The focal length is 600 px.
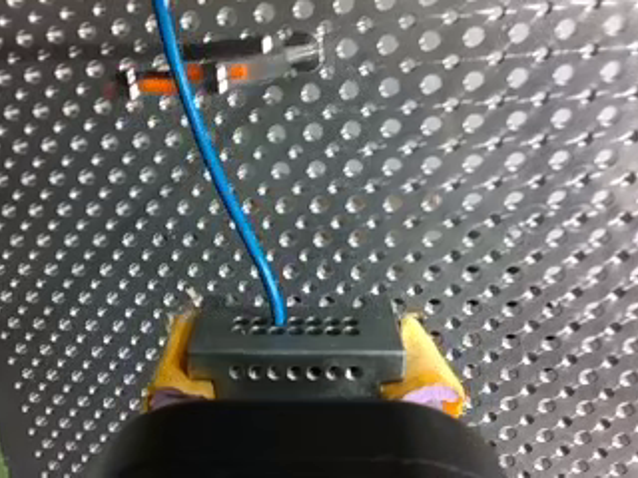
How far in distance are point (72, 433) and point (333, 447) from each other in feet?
1.340

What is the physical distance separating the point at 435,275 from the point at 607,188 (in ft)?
0.306

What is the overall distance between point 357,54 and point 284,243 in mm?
110

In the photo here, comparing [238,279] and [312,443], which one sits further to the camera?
[238,279]

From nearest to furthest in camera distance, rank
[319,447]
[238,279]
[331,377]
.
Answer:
[319,447]
[331,377]
[238,279]

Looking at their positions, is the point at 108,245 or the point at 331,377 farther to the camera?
the point at 108,245

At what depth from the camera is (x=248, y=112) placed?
1.051 ft

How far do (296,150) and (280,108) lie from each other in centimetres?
2.4

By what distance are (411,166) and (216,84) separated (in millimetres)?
177

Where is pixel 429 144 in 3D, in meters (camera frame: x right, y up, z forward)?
(0.056, 0.048, 0.308)

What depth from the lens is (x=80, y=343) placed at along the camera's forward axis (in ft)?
1.299

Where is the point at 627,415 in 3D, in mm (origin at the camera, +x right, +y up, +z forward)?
(168, -97, 337)

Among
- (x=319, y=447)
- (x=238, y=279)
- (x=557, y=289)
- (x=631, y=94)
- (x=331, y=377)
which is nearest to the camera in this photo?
(x=319, y=447)

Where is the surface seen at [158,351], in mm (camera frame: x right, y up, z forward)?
(-105, -74, 385)

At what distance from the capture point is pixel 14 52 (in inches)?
13.20

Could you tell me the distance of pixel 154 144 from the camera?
337mm

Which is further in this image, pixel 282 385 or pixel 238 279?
pixel 238 279

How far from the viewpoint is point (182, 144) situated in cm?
33.4

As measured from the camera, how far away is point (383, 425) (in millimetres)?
81

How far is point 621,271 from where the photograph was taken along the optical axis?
0.312 meters

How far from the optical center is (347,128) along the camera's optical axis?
1.033 ft

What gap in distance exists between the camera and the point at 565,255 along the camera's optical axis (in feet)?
1.032
